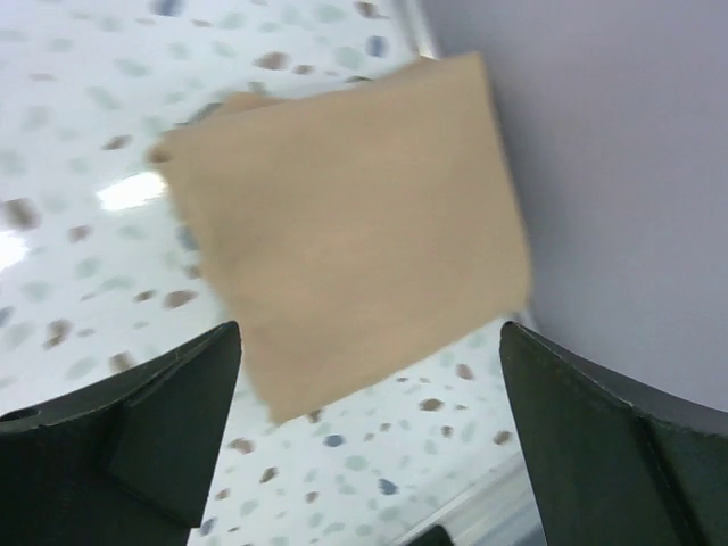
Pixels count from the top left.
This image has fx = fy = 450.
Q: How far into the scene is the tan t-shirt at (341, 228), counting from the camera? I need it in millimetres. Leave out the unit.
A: 299
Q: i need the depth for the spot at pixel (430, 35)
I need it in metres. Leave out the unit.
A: 0.353
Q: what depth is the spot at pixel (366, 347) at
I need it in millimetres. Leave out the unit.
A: 315
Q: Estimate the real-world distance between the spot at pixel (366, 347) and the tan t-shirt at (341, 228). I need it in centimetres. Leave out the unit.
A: 8.5
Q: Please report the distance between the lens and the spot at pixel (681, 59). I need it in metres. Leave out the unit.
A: 0.218
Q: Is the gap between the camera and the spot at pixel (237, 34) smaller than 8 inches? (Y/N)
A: N
